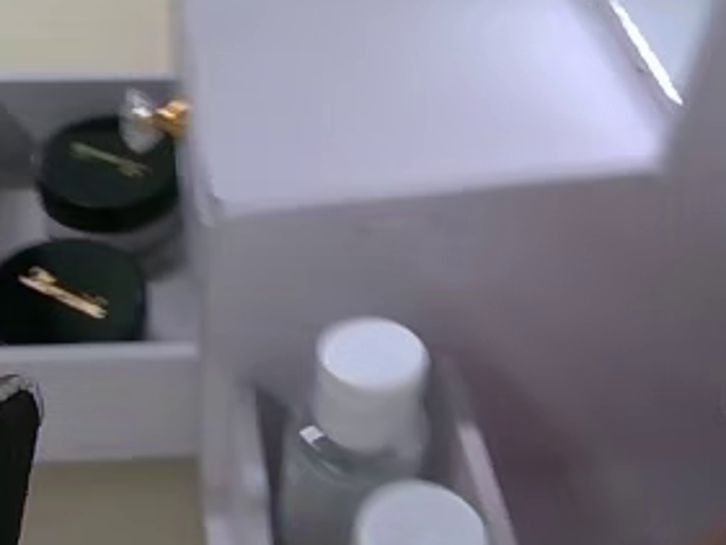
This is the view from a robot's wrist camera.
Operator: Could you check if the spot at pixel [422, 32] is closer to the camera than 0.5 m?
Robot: Yes.
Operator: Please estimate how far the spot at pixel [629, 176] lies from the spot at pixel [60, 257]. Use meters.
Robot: 0.18 m.
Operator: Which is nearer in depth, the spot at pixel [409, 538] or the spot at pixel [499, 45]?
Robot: The spot at pixel [409, 538].
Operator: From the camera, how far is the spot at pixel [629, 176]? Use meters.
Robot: 0.28 m.
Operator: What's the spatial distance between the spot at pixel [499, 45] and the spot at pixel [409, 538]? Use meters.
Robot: 0.17 m.
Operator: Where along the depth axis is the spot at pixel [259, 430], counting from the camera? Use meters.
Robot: 0.28 m.
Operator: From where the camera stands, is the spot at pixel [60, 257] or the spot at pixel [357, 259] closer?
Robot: The spot at pixel [357, 259].
